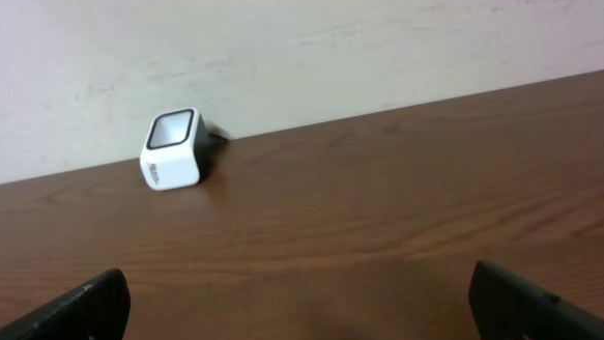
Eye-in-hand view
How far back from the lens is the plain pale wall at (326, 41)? 530 mm
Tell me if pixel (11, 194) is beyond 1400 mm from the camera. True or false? False
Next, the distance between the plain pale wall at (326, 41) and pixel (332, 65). 38 mm
